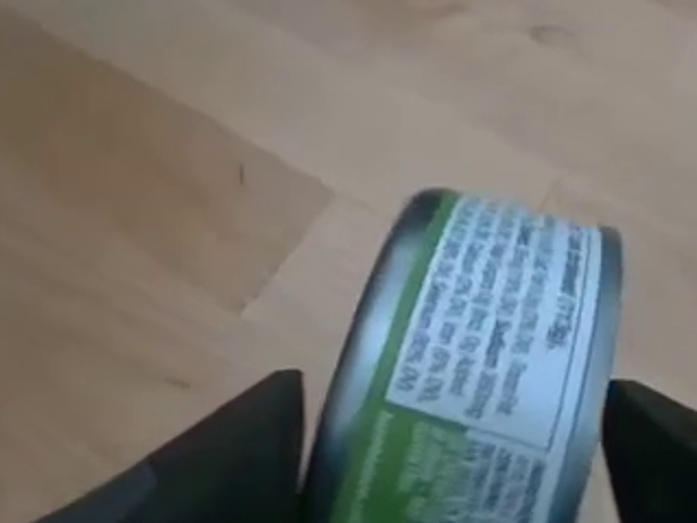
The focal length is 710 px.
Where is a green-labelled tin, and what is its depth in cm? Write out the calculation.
Location: (462, 432)
Opposite edges: (322, 411), (588, 476)
Apparent size = sqrt((588 - 322)**2 + (476 - 411)**2) = 274 px
Real size ~ 3.3 cm
Distance from the camera = focal length * real size / apparent size = 710 * 3.3 / 274 = 8.6 cm
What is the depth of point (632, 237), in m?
0.204
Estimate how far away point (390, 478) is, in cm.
8.2
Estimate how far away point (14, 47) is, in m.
0.231
